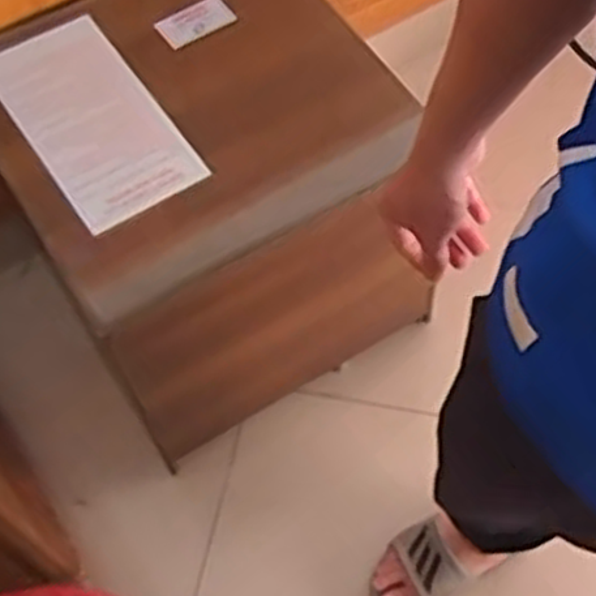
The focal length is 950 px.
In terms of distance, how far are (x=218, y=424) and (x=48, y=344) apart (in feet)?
1.28

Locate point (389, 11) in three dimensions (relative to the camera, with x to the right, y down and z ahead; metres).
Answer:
(0.147, -0.461, 1.526)

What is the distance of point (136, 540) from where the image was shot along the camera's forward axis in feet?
4.31

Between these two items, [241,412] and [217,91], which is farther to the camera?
[241,412]

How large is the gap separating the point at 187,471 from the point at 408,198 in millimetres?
793

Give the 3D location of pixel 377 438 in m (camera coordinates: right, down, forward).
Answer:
(0.113, 0.200, 1.347)

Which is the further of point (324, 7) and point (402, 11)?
point (402, 11)

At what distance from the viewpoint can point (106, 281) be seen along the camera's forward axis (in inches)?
40.11

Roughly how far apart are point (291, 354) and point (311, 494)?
222mm

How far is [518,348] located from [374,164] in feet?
1.83

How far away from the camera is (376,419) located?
1.36 metres

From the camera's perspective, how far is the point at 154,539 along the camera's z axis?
1312mm

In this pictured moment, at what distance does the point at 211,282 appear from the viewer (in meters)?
1.03

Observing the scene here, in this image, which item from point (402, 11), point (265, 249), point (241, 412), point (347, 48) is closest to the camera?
point (265, 249)

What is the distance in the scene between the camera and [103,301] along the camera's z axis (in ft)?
3.29

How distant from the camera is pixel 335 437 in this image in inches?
53.48

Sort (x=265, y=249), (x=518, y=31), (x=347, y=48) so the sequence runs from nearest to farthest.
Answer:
(x=518, y=31) < (x=265, y=249) < (x=347, y=48)

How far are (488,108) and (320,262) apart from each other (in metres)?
0.54

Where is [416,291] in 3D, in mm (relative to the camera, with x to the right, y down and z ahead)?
(168, -9, 1337)

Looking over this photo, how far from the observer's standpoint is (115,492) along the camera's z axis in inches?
53.10

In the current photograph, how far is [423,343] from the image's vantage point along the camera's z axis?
1384 millimetres

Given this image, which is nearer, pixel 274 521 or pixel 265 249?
pixel 265 249

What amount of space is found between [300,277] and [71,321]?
579 mm
